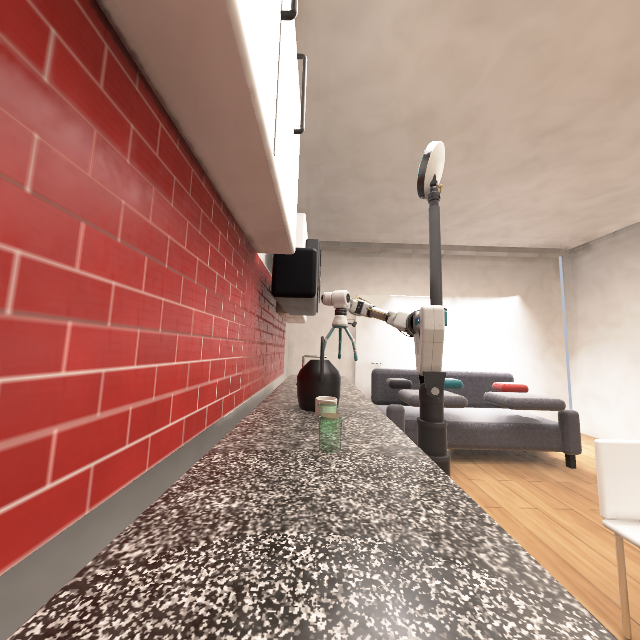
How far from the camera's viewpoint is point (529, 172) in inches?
104.66

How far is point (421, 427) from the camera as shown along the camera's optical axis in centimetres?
113.1

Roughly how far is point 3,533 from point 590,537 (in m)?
2.882

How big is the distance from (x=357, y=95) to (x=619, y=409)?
514.3cm

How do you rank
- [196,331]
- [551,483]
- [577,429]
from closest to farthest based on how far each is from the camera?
[196,331], [551,483], [577,429]

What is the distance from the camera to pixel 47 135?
1.135ft

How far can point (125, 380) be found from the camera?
50.0cm

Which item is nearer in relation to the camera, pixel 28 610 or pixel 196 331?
pixel 28 610

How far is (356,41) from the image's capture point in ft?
5.171

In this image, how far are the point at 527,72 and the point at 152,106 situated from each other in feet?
7.701

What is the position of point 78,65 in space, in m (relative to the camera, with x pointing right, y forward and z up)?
(-0.349, 0.386, 0.368)

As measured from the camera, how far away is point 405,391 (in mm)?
3045

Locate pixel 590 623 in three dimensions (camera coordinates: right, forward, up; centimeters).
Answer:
(28.6, 28.3, -32.1)

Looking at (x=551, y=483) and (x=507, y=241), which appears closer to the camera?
(x=551, y=483)

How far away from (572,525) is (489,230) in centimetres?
350.3

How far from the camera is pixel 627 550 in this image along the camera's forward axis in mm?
1670

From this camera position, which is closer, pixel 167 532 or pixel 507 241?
pixel 167 532

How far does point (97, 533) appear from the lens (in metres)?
0.608

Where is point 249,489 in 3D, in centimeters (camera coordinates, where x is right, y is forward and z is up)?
(-14.0, 53.0, -33.6)

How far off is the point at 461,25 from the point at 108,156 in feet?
6.748

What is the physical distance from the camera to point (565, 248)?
14.749ft

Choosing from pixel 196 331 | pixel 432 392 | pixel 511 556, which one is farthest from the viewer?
pixel 432 392

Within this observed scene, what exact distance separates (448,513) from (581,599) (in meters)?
1.718
